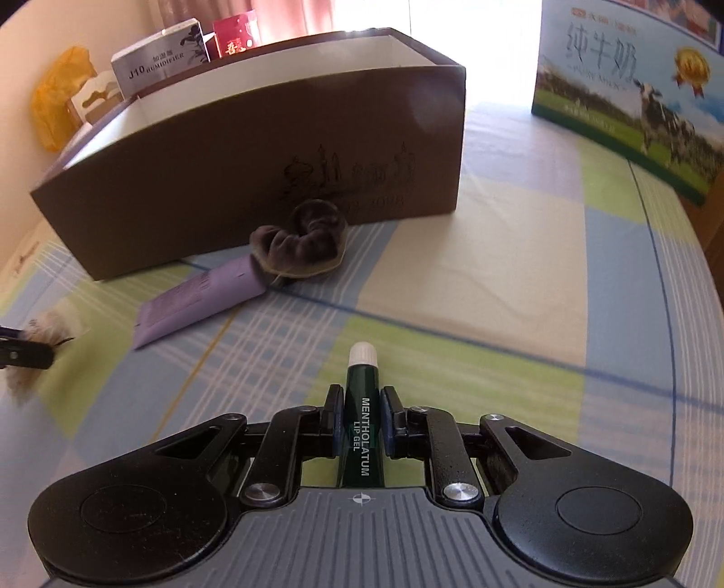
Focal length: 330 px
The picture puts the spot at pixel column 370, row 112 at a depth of 17.7 centimetres.
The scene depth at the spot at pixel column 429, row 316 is 19.8 centimetres.
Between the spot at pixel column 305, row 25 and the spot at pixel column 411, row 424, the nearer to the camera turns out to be the spot at pixel column 411, row 424.
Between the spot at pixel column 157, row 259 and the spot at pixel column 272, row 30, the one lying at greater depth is the spot at pixel column 272, row 30.
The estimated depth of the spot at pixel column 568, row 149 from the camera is 31.0 centimetres.
